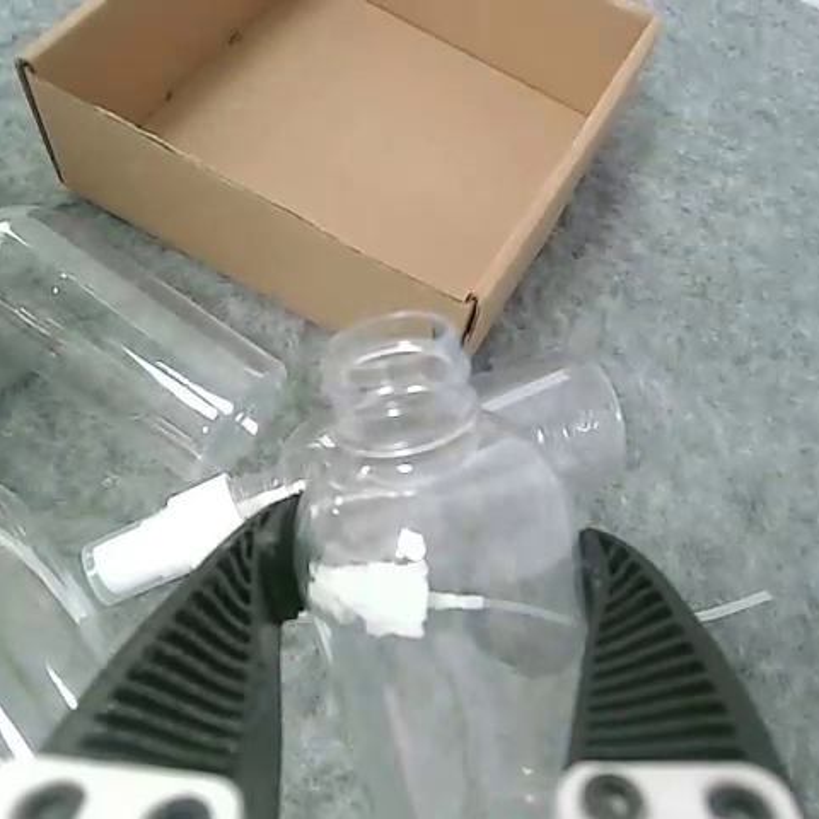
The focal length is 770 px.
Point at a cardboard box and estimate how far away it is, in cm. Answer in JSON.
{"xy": [369, 157], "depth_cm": 30.0}
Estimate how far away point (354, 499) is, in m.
0.13
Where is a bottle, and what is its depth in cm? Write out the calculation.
Position in the image: (99, 325)
Edges: (53, 379), (131, 265)
Span in pixels = sqrt((131 - 53)**2 + (379 - 265)**2) = 138 px
Real span ~ 4.3 cm
Distance = focal length * real span / span in pixels = 770 * 4.3 / 138 = 24.0 cm
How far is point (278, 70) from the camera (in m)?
0.32
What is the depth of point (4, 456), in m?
0.23
